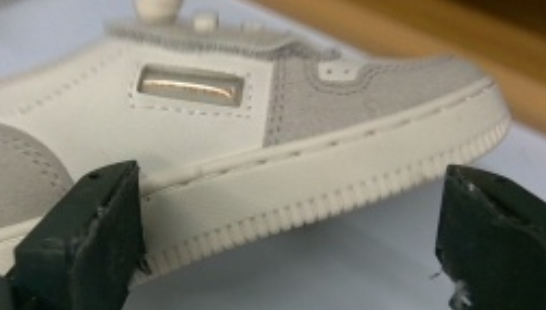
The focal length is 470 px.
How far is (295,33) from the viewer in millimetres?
239

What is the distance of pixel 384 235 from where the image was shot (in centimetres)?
17.4

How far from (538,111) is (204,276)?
15.8 cm

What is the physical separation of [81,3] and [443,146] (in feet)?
0.661

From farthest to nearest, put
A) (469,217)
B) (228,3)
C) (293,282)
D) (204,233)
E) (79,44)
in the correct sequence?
(228,3) > (79,44) > (293,282) > (204,233) > (469,217)

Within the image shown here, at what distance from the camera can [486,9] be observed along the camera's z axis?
25.8cm

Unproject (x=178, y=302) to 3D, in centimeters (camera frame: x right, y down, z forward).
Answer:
(-3.1, 4.8, 15.2)

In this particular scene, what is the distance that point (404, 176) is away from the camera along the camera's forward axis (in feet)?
0.380

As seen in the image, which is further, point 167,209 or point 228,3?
point 228,3

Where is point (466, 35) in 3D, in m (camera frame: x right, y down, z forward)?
(0.097, -0.060, 0.243)

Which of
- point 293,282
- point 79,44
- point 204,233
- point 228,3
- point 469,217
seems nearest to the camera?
point 469,217

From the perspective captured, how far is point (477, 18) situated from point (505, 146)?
0.082 m

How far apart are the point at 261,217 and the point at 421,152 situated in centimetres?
4.3

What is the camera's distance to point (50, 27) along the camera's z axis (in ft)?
0.749

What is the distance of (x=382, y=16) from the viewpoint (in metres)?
0.247

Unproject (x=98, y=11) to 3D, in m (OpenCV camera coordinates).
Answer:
(-0.090, -0.073, 0.238)

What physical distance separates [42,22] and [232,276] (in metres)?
0.164

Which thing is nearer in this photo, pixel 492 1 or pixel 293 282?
pixel 293 282

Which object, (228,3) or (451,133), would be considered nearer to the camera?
(451,133)

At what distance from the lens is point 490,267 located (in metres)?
0.081

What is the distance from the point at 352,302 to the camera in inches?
6.22

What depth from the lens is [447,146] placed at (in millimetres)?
122

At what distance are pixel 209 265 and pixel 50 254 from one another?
0.332 ft
